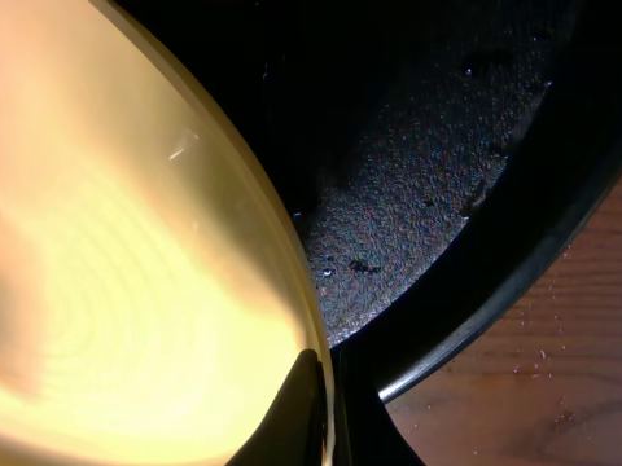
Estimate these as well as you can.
Along the camera's viewing axis, the plate seen at (106, 285) is 115 millimeters out.
Comparing the surface at (491, 370) and the surface at (491, 152), the more distant object is the surface at (491, 370).
The distance from the camera to the surface at (537, 88) is 103 millimeters.
Comparing the surface at (476, 214) and the surface at (69, 432), the smaller distance from the camera belongs to the surface at (476, 214).
